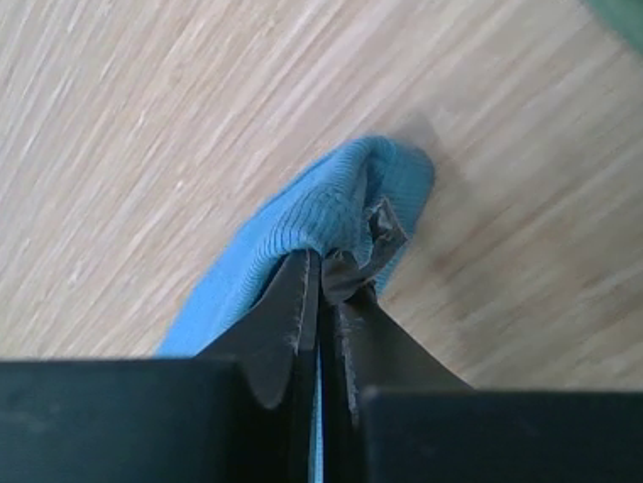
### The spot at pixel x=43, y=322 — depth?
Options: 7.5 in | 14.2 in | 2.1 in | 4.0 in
14.2 in

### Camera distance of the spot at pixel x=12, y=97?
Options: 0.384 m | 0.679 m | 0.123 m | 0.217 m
0.384 m

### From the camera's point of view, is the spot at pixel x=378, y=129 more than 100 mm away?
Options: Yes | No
Yes

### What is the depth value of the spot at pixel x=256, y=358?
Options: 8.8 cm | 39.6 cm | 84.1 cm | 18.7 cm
8.8 cm

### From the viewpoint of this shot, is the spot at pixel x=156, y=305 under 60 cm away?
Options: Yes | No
Yes

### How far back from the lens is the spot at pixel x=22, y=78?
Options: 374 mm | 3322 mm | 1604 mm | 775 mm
374 mm

